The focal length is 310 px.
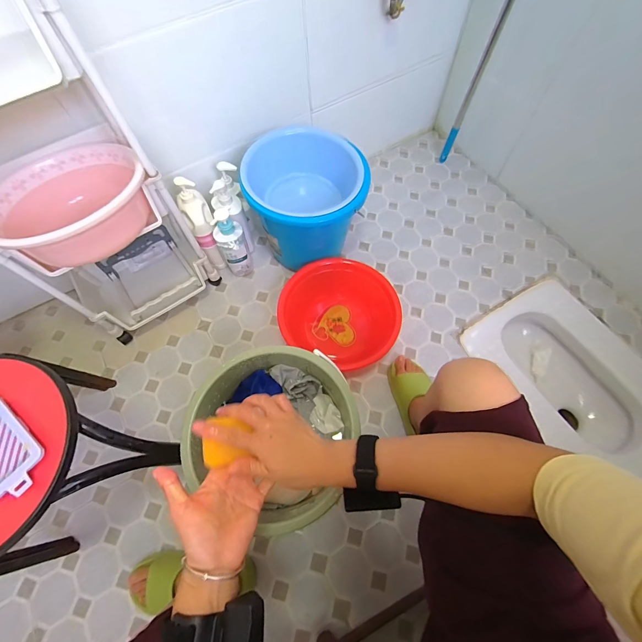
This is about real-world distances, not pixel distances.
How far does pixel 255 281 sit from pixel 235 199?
0.257 m

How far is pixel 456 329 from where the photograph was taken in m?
0.975

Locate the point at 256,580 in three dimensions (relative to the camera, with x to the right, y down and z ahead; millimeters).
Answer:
(-145, 584, 705)

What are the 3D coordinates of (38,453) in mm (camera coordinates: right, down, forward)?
(-379, 178, 421)

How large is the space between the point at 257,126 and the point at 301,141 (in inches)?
7.66

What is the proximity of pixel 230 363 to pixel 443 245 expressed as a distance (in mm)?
841

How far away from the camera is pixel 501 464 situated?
0.330 metres

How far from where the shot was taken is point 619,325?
1095 mm

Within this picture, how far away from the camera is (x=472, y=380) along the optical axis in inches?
15.58

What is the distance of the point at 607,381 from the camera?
938mm

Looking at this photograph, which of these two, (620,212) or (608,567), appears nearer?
(608,567)

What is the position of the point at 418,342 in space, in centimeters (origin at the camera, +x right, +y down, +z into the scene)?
(29.4, 6.4, 94.2)

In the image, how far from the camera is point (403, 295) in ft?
3.355

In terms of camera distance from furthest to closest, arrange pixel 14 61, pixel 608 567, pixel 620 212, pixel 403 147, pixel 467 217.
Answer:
pixel 403 147 > pixel 467 217 > pixel 620 212 > pixel 14 61 > pixel 608 567

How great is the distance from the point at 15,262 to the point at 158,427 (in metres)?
0.488

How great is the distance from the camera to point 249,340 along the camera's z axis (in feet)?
3.100

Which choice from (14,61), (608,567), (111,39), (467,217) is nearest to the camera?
(608,567)

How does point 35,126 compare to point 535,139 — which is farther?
point 535,139

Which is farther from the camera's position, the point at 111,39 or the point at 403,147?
the point at 403,147

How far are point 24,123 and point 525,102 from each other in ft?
4.326

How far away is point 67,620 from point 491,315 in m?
1.325

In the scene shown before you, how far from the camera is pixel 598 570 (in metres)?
0.231

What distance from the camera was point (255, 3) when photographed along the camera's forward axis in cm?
70.6
